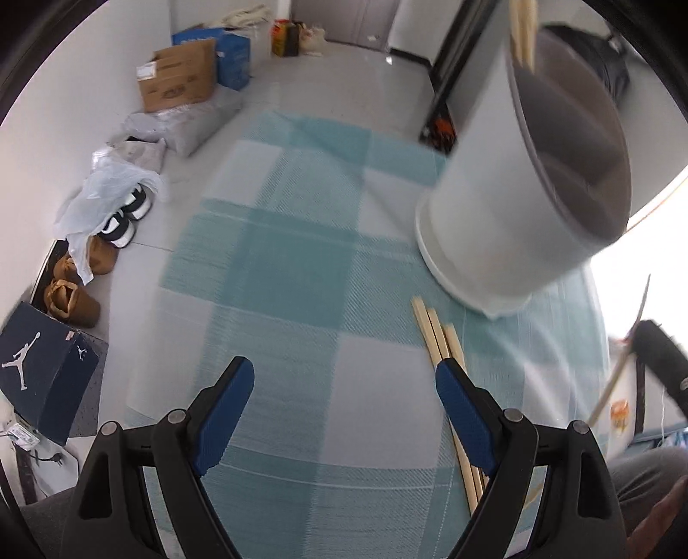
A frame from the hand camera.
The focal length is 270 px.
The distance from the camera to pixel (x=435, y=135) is 907mm.
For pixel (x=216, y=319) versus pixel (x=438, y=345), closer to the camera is pixel (x=216, y=319).
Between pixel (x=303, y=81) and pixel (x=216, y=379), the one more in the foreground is pixel (x=216, y=379).
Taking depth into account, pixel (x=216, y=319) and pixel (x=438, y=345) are 135mm apart.
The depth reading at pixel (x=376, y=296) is 165mm.
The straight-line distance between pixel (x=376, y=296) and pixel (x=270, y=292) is 64mm.
